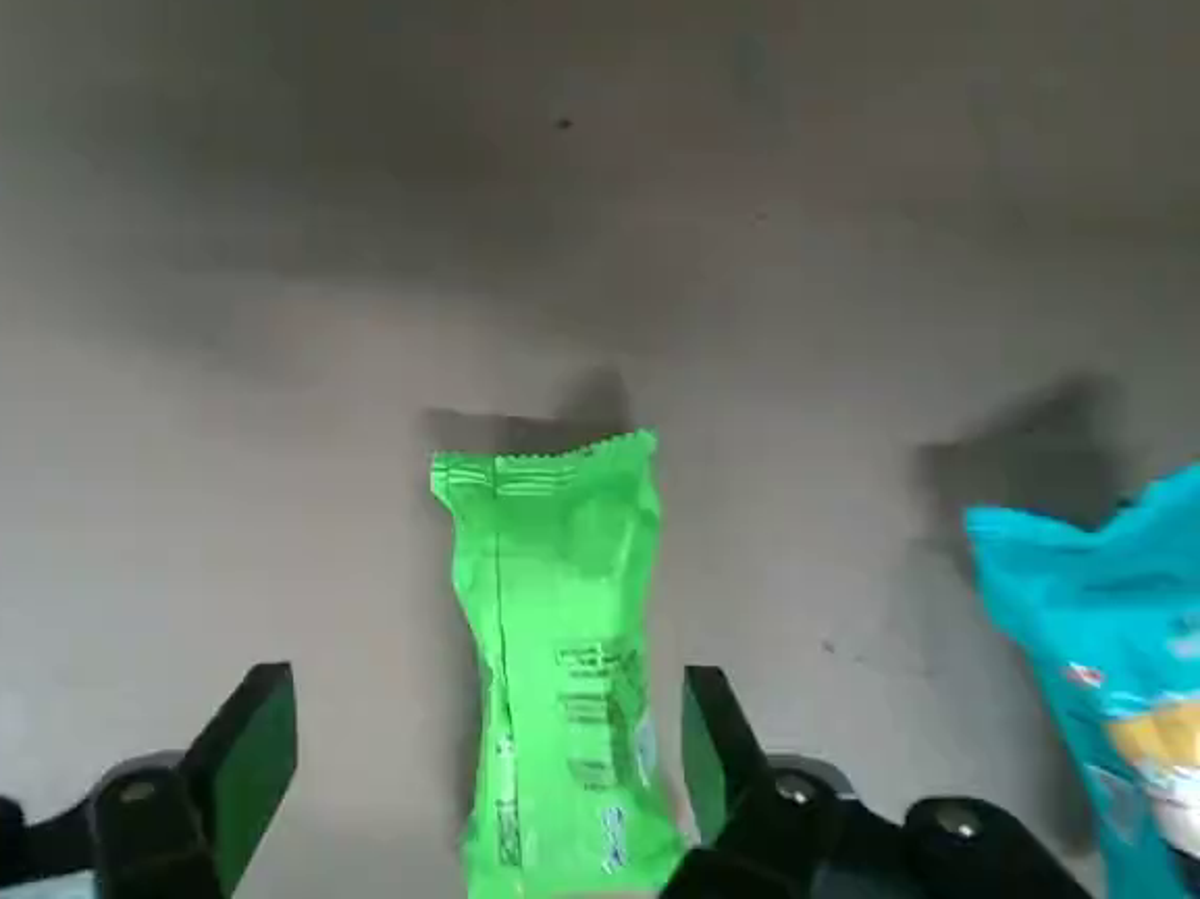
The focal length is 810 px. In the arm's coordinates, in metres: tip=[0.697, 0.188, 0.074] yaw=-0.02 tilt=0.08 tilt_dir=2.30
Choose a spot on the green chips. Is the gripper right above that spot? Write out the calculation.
Green chips: pixel (558, 669)
Going straight down, the gripper lands at: (506, 639)
Gap right in the picture ≈ 0.012 m
Gap up in the picture ≈ -0.007 m
Picture right, in the arm's axes = (cos(yaw), sin(yaw)) = (cos(-0.02), sin(-0.02)) = (1.000, -0.020)
Picture up, in the arm's axes = (-sin(yaw), cos(yaw)) = (0.020, 1.000)
Move = gap right × picture right + gap up × picture up = 0.012 × (1.000, -0.020) + (-0.007) × (0.020, 1.000) = (0.012, -0.007) m
New position = tip + move = (0.697, 0.188) + (0.012, -0.007) = (0.709, 0.181) m
Distance to move = √(0.012² + (-0.007)²) = 0.014 m
Lined up (within 0.02 m)? 0.014 < 0.02, so yes
